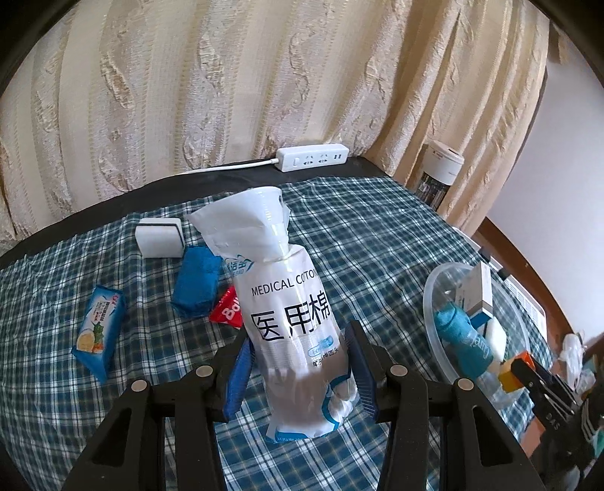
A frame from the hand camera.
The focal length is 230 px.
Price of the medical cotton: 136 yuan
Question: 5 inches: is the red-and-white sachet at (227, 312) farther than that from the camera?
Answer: yes

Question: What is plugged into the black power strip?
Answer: The power strip is white

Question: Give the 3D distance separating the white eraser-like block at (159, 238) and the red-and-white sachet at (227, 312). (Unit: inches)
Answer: 5.2 inches

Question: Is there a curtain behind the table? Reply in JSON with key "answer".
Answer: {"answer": "yes"}

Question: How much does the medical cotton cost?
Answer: 136 yuan

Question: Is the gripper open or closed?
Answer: It's open

